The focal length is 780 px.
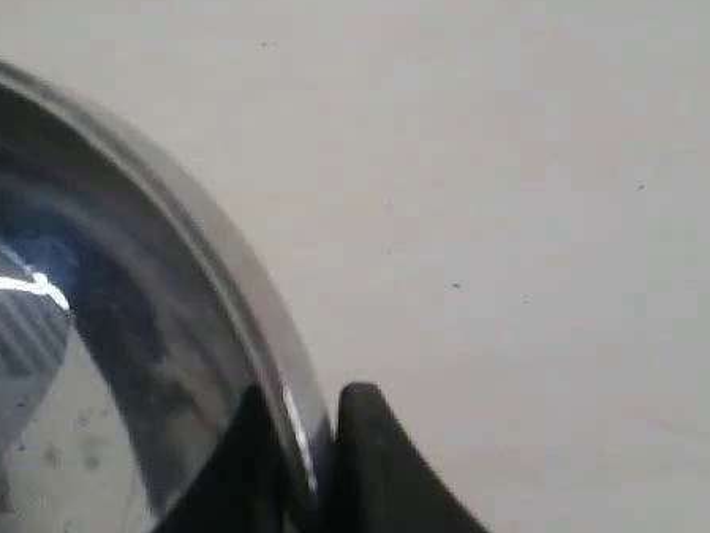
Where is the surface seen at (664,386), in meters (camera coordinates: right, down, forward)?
(0.084, 0.033, 0.221)

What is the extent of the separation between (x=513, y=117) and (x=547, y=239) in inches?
1.50

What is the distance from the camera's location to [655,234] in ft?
0.739

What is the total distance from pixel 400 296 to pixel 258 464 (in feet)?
0.479

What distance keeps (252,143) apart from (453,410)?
0.103m

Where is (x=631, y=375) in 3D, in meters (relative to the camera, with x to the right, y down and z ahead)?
(0.076, 0.030, 0.222)

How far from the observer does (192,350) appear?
14.3 cm

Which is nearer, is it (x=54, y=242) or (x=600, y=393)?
(x=54, y=242)

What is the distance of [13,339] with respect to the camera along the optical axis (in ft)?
0.473

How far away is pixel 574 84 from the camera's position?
0.234 metres

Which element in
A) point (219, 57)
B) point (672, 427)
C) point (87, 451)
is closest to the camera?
point (87, 451)

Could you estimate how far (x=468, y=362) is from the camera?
0.753ft

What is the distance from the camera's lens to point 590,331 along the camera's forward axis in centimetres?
22.5

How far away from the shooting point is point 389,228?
23.8 centimetres

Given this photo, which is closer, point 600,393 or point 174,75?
point 600,393

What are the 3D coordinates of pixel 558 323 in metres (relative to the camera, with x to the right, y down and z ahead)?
(0.058, 0.016, 0.227)

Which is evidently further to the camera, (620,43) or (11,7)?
(11,7)

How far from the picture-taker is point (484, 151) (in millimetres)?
236

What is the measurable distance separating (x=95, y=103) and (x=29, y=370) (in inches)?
5.50

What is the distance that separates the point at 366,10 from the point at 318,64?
0.023 metres

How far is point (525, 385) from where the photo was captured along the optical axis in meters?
0.226

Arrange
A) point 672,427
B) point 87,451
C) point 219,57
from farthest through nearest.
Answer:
point 219,57
point 672,427
point 87,451

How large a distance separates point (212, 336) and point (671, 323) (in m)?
0.139
